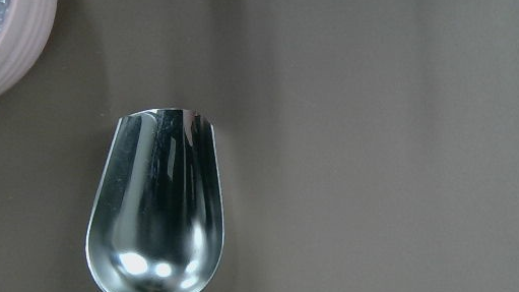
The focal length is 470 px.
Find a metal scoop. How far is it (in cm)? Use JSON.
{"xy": [154, 239], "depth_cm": 33.8}
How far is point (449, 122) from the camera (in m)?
0.35
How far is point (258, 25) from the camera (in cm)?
35.0
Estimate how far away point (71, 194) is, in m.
0.37
